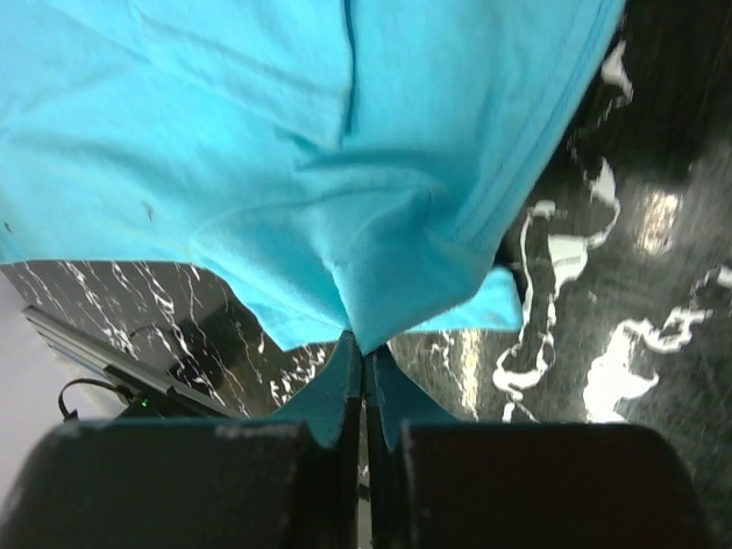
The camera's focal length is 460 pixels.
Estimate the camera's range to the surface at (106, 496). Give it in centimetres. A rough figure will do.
3
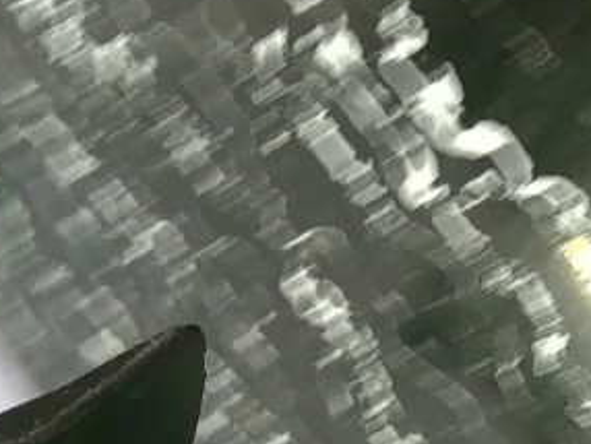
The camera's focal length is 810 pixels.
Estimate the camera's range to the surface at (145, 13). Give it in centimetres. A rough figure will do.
49
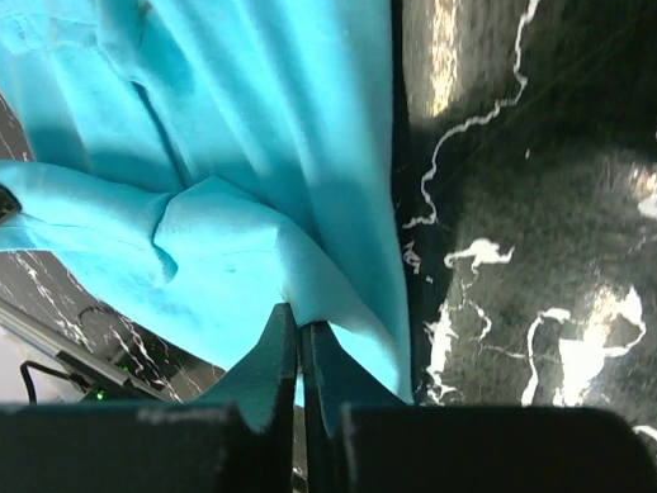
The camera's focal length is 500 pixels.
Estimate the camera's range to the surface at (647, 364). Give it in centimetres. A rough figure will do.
15
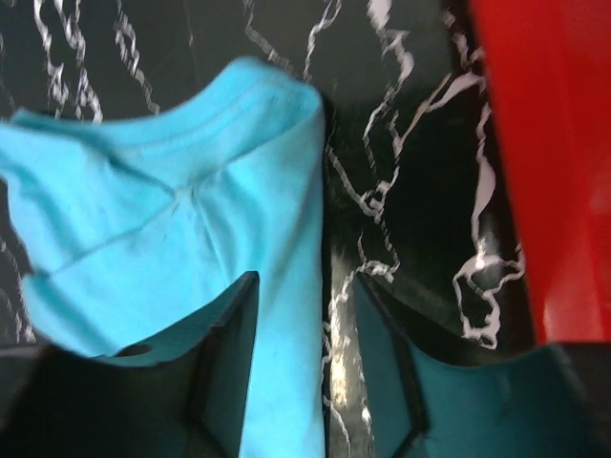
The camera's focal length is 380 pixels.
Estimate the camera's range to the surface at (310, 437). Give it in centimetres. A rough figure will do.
20
